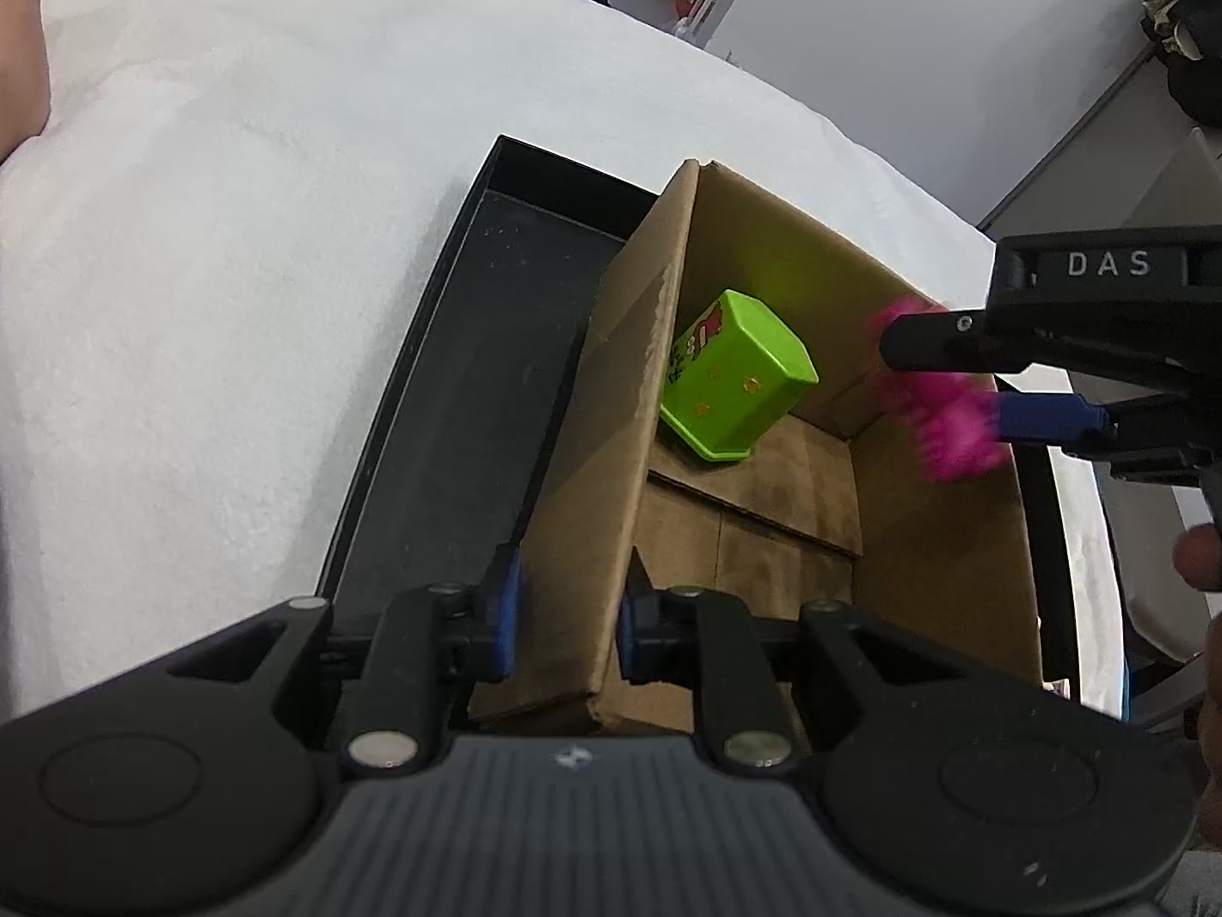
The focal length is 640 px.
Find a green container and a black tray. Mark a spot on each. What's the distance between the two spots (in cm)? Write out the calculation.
Green container: at (738, 368), depth: about 22.7 cm
Black tray: at (460, 438), depth: about 24.2 cm
Offset across the image: about 10.6 cm
Depth offset = 24.2 - 22.7 = 1.5 cm
Straight-line distance = sqrt(offset across the image^2 + depth offset^2) = sqrt(10.6^2 + 1.5^2) = 10.7 cm
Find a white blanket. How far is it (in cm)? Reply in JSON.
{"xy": [284, 93], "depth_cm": 31.8}
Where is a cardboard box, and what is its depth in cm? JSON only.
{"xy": [828, 508], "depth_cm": 26.5}
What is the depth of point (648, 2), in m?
1.791
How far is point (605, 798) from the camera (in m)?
0.053
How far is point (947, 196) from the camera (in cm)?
145.6
